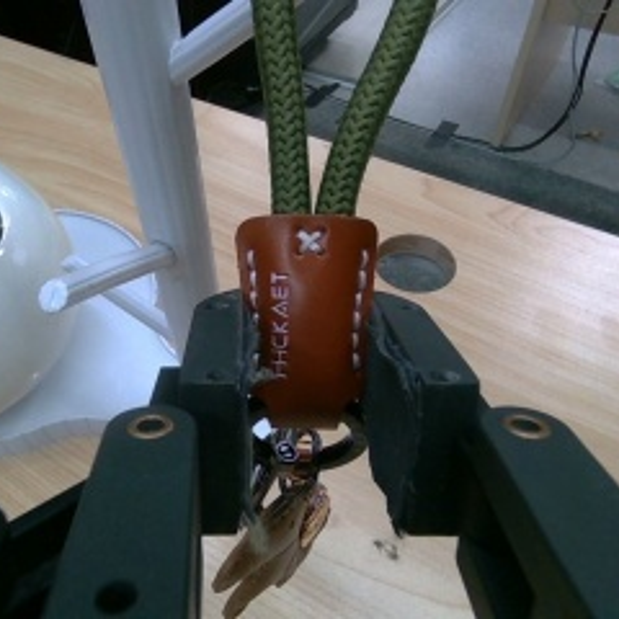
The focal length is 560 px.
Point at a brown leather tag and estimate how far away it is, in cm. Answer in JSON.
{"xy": [308, 254], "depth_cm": 8.7}
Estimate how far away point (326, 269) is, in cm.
8.8
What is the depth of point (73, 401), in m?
0.276
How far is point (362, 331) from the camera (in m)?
0.092
